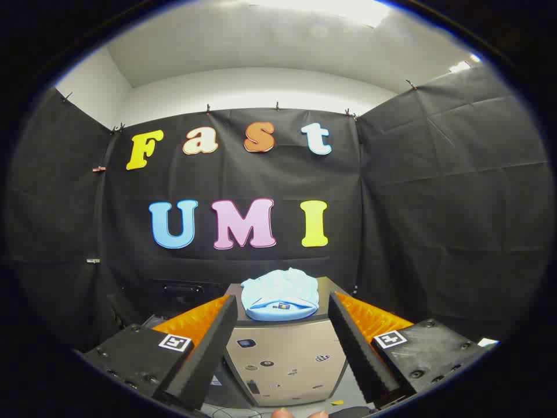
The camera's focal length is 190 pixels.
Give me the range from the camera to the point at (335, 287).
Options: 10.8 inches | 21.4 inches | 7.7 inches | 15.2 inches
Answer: 21.4 inches
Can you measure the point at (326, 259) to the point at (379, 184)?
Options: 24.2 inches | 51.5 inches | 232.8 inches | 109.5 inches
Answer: 24.2 inches
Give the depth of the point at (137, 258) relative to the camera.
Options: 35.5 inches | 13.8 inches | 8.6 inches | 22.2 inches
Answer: 35.5 inches
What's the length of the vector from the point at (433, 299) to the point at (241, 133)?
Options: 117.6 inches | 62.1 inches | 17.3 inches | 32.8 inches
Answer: 62.1 inches
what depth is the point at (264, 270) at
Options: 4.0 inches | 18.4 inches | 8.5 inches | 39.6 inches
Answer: 39.6 inches
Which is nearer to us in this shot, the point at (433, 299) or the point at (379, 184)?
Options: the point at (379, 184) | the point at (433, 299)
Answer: the point at (433, 299)
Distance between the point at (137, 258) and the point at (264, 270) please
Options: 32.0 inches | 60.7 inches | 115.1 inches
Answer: 32.0 inches
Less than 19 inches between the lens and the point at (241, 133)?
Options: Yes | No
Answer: No
